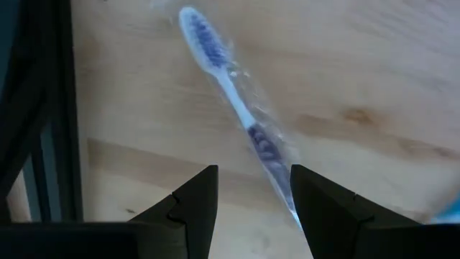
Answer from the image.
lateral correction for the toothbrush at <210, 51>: left: 2 centimetres
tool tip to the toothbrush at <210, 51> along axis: 3 centimetres
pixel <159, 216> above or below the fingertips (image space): below
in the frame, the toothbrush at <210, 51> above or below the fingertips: above
